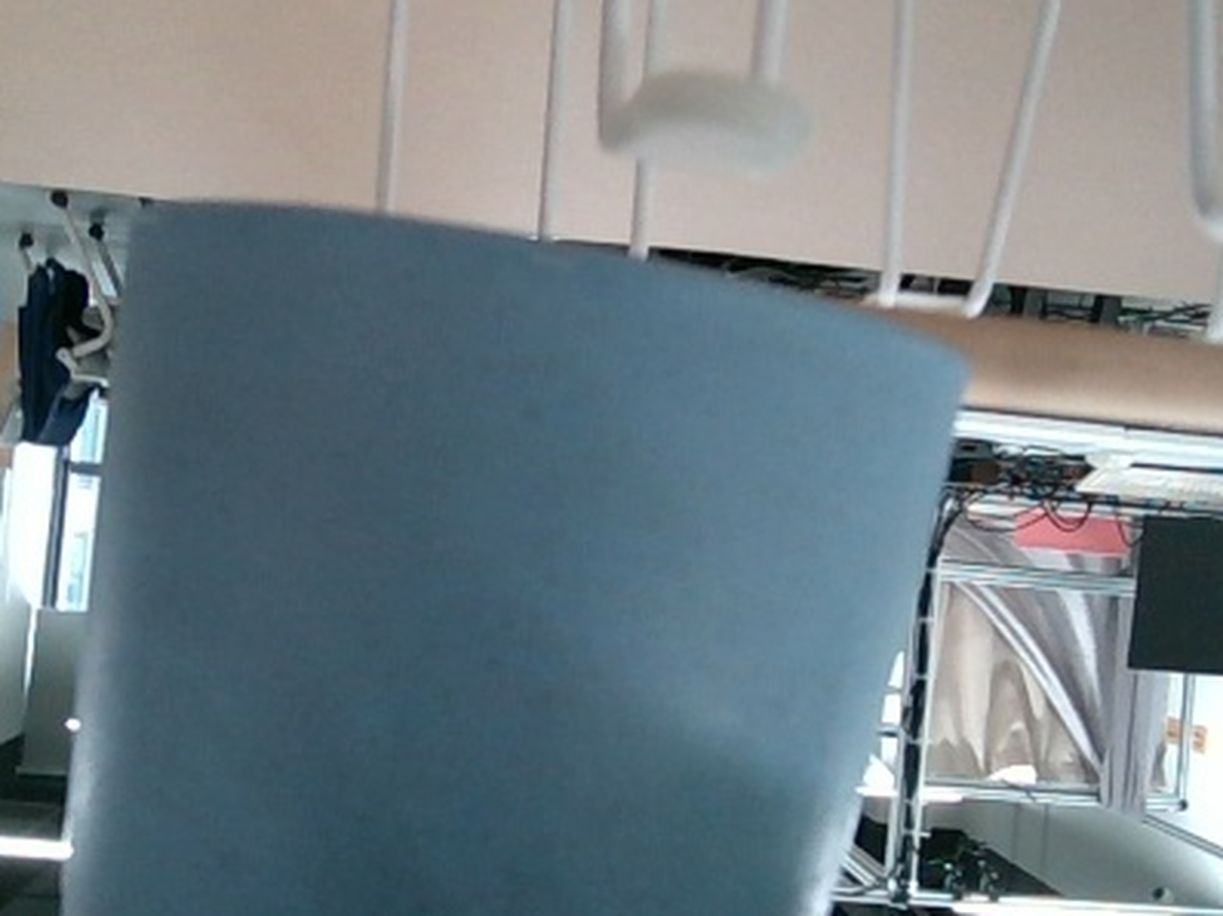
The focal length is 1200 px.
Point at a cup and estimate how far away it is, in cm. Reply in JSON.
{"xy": [490, 711], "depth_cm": 9.3}
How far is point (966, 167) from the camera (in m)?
0.627
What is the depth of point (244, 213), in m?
0.092
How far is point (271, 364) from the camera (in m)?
0.092
